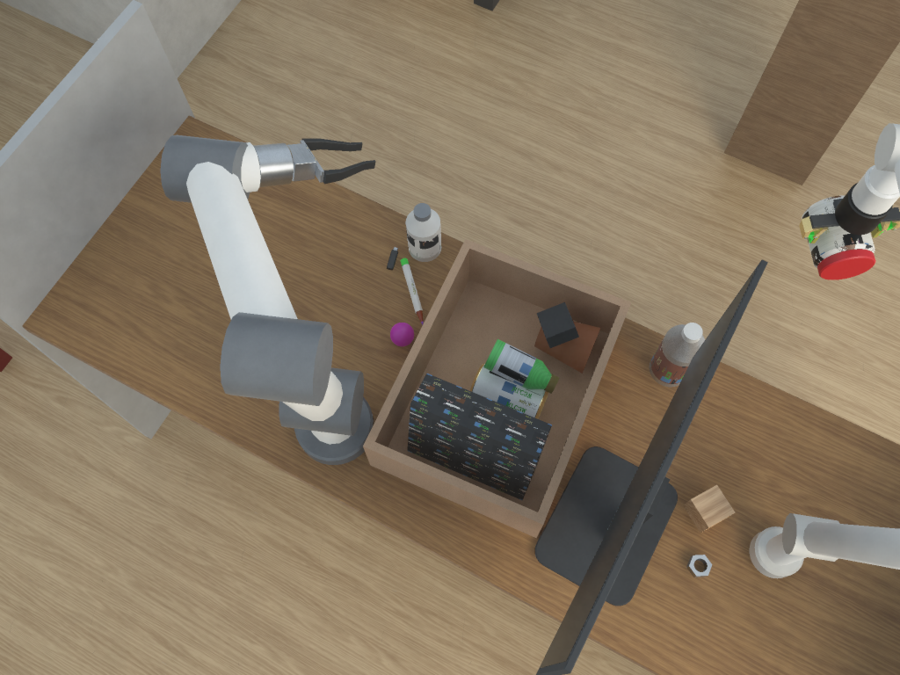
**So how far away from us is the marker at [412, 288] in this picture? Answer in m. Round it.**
1.5 m

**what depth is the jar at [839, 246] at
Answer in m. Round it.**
1.2 m

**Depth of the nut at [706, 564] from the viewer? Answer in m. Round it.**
1.3 m

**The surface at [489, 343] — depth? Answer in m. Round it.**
1.5 m

